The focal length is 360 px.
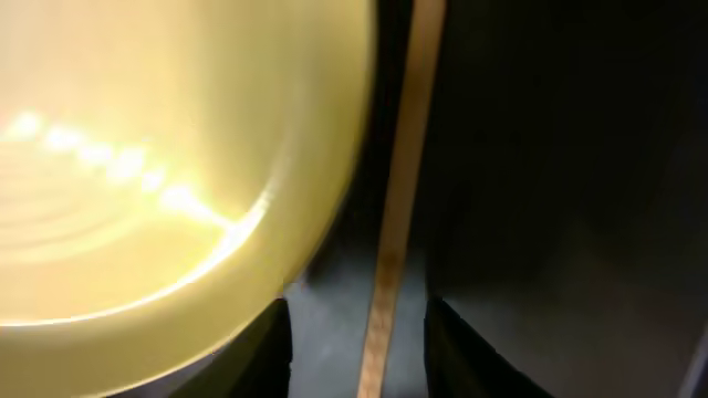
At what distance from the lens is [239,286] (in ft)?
0.32

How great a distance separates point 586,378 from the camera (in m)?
0.10

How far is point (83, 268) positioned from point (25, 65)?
58 mm

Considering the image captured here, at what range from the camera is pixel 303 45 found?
8.7 cm

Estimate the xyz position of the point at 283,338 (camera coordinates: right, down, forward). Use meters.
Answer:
(-0.016, 0.033, 0.084)

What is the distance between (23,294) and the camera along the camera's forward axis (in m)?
0.11

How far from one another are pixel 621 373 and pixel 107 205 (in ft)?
0.50

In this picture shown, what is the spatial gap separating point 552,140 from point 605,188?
1.8 cm

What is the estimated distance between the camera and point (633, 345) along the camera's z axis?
97mm

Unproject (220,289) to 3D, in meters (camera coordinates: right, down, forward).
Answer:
(-0.036, 0.026, 0.100)

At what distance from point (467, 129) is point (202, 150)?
69 millimetres

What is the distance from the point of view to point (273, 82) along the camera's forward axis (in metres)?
0.09

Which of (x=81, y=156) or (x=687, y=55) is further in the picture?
(x=81, y=156)

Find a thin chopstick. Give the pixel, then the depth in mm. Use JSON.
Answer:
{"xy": [404, 166], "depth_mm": 93}

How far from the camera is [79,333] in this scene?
0.11 metres

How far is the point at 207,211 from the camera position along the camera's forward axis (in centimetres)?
9.6

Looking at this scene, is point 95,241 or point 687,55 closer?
point 687,55
